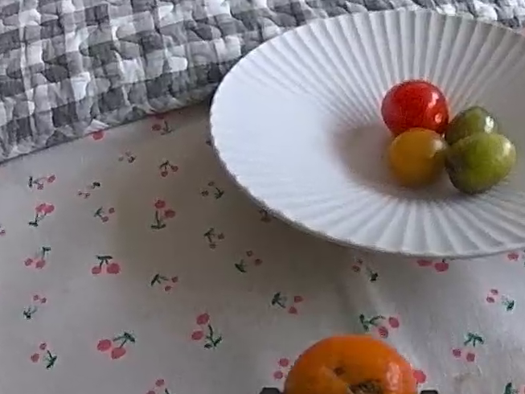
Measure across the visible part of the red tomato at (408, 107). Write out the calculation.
Actual span ≈ 3.6 cm
Opposite edges: (381, 109), (447, 105)
Span in the image = √((447 − 381)² + (109 − 105)²) = 66 px
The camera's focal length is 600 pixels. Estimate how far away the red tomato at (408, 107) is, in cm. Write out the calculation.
Depth = focal length × actual span ÷ span in the image = 600 × 3.6 ÷ 66 = 32.7 cm
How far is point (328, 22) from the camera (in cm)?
35.6
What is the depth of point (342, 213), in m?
0.258
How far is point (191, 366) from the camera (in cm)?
24.0
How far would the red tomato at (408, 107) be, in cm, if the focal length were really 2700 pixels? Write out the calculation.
Depth = focal length × actual span ÷ span in the image = 2700 × 3.6 ÷ 66 = 147.3 cm
